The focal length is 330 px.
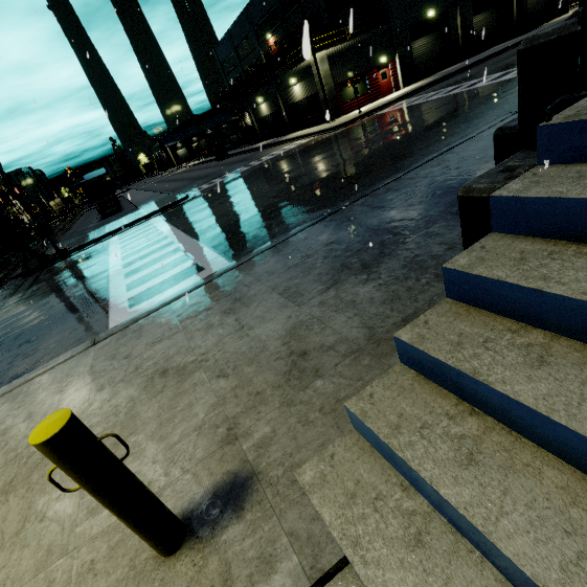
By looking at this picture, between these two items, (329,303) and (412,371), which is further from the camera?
(329,303)

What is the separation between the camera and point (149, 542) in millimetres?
1996

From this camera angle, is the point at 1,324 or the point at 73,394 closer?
the point at 73,394

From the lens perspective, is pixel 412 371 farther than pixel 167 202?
No

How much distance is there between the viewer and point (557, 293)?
5.45 feet

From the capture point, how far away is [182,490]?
8.14 feet

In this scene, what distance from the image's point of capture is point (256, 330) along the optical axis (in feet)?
13.5

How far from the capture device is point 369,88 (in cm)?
3004

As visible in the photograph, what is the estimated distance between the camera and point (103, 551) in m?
2.27

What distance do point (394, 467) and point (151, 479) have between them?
198 cm

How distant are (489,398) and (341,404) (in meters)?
1.20

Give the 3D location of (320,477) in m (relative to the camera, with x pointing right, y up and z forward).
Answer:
(0.17, -1.15, 2.04)

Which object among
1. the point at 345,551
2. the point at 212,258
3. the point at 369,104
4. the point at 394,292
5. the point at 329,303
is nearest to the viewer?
the point at 345,551

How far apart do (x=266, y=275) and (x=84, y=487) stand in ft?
13.2

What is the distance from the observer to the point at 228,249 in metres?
8.50

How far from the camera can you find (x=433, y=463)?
5.42 ft

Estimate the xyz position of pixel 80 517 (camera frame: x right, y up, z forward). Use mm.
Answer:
(-1709, -1798, 2594)

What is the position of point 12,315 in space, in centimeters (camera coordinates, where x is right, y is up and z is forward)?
(-933, -75, 1098)

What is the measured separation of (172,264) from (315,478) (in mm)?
8232

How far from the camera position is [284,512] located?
208 centimetres

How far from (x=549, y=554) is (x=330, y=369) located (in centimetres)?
195

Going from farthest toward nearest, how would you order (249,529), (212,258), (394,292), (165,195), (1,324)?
(165,195)
(1,324)
(212,258)
(394,292)
(249,529)

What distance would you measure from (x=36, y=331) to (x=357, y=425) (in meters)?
9.39
